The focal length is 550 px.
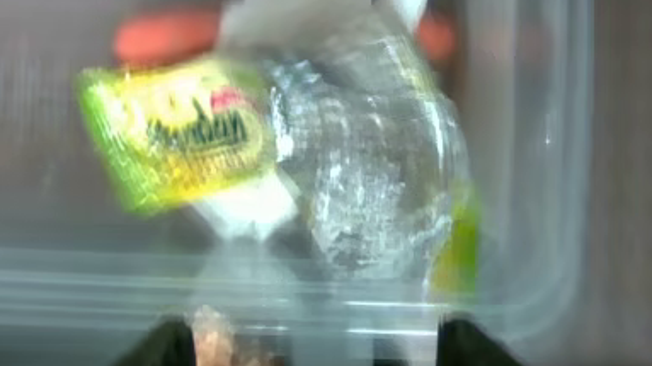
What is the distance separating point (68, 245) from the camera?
23.9 cm

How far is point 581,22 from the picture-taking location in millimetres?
234

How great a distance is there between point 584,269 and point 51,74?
0.245m

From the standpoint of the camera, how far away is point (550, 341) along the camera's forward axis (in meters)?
0.242

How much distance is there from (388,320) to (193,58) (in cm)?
13.5

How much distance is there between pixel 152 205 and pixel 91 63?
70 millimetres

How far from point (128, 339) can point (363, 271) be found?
0.376 ft

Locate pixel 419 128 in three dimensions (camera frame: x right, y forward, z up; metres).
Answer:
(0.032, 0.192, 0.019)

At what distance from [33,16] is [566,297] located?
0.260 m

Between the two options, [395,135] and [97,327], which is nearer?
[395,135]

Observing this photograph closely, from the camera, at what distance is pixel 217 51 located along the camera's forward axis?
8.06 inches

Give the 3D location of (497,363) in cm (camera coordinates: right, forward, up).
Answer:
(2.3, 7.6, -2.4)

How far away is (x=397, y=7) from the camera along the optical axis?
0.189 metres

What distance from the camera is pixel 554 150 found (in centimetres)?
23.7

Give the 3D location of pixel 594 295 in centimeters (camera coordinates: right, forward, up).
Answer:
(11.5, 24.1, -4.8)

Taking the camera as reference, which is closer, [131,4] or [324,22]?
[324,22]

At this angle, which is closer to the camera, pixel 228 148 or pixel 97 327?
pixel 228 148

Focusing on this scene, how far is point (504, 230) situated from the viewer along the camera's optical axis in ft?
0.785

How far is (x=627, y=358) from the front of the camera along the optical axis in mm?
243

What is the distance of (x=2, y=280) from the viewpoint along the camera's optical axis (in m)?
0.239

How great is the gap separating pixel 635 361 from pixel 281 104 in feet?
0.616
